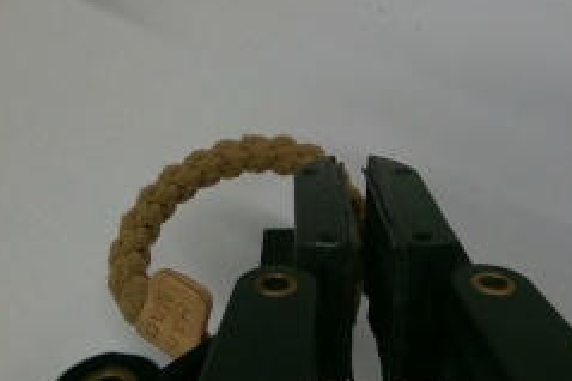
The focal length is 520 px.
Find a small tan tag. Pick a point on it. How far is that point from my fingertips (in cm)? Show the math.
Where the fingertips would meet: at (346, 195), depth ≈ 11.2 cm
Small tan tag: at (173, 315), depth ≈ 8.8 cm
Ahead = object depth - fingertip depth = 8.8 - 11.2 = -2.4 cm
Right of the fingertips ≈ -3.1 cm
Down from the fingertips ≈ 1.9 cm
Distance = √(ahead² + right² + down²) = √((-2.4)² + (-3.1)² + 1.9²) = 4.4 cm
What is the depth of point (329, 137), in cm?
16.2
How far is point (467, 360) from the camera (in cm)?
6.4
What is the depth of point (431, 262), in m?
0.075
